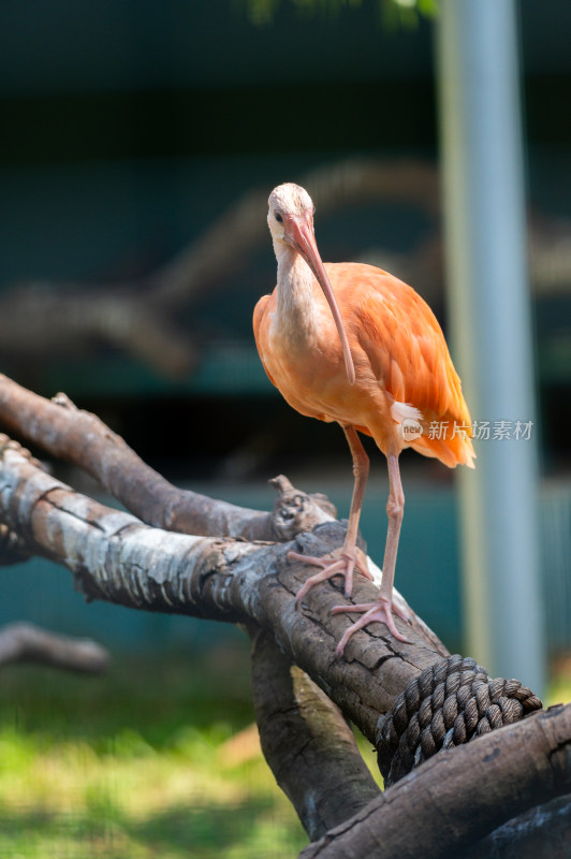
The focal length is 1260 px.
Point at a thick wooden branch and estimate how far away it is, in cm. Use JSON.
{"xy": [306, 742], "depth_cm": 121.4}
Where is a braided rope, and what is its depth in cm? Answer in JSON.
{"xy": [445, 713], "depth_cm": 101.6}
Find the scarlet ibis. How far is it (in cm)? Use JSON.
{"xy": [356, 379], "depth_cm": 114.3}
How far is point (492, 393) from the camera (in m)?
1.189
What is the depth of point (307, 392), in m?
1.150
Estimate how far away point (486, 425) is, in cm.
117.0
